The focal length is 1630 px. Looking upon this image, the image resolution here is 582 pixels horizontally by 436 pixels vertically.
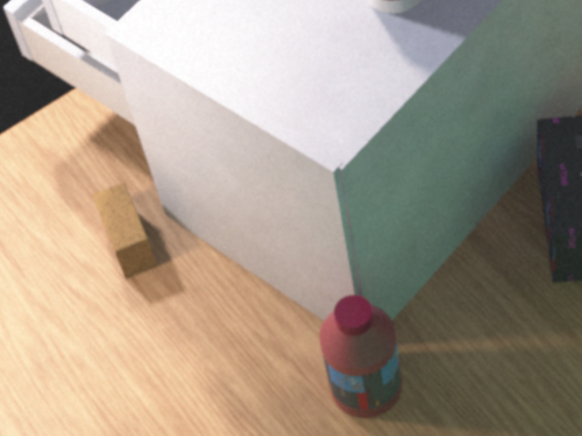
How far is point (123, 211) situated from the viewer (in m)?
1.456

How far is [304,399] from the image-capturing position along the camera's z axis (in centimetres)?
138.1

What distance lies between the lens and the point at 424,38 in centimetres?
125.0

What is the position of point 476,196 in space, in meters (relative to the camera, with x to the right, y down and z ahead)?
(0.161, -0.018, 1.424)

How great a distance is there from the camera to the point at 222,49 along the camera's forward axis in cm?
126.9

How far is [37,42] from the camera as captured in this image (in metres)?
1.468

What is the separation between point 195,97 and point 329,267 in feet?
0.596

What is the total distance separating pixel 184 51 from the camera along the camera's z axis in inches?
50.12

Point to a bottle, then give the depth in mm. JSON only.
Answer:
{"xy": [361, 357], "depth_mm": 1290}

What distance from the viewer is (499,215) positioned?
1461 millimetres

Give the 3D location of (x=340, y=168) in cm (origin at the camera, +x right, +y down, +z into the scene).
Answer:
(3.6, -3.6, 119.2)

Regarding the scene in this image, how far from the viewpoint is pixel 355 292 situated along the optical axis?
1.330m
